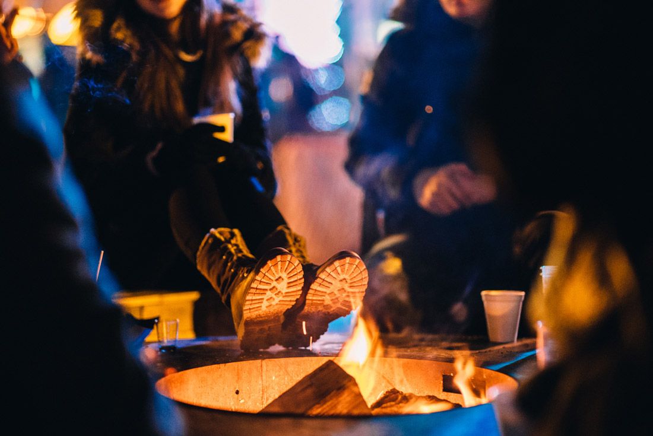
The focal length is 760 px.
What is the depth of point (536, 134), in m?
0.768
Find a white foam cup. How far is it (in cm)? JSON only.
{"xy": [503, 313], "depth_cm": 143.0}
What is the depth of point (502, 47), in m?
0.770
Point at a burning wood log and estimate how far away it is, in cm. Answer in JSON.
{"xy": [322, 394], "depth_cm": 112.1}
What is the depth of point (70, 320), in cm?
74.9
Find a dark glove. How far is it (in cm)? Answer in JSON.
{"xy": [188, 152], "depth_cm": 150.1}
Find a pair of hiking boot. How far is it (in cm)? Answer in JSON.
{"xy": [280, 286], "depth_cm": 122.2}
